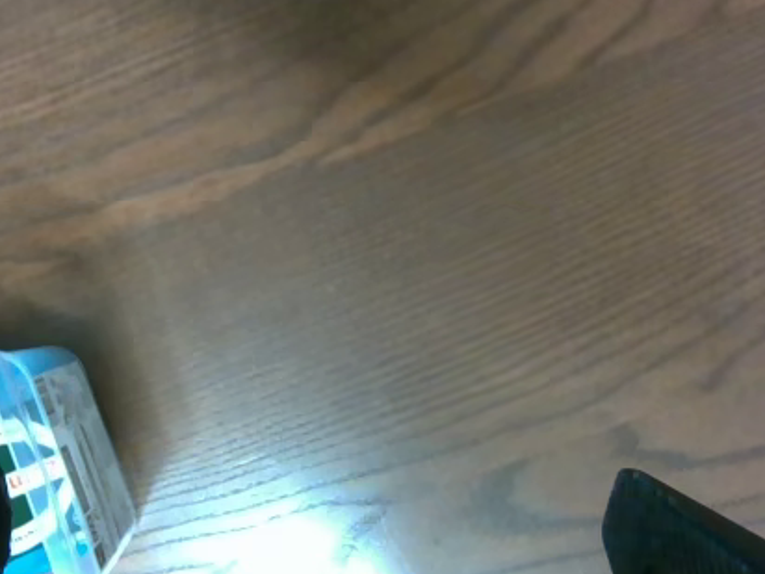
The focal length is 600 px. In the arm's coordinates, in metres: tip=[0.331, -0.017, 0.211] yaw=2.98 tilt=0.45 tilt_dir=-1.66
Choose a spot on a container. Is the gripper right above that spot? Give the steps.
Container: pixel (28, 381)
Going straight down, the gripper lands at: (322, 368)
Error right in the picture ≈ -0.121 m
Error up in the picture ≈ 0.001 m
Picture right, in the arm's axes = (cos(yaw), sin(yaw)) = (cos(2.98), sin(2.98)) = (-0.987, 0.161)
Picture up, in the arm's axes = (-sin(yaw), cos(yaw)) = (-0.161, -0.987)
Move = error right × picture right + error up × picture up = -0.121 × (-0.987, 0.161) + 0.001 × (-0.161, -0.987) = (0.119, -0.020) m
Target = tip + move = (0.331, -0.017) + (0.119, -0.020) = (0.450, -0.037) m
Length of the move = √(0.119² + (-0.020)²) = 0.121 m
Lined up (within 0.02 m)? 0.121 ≥ 0.02, so no
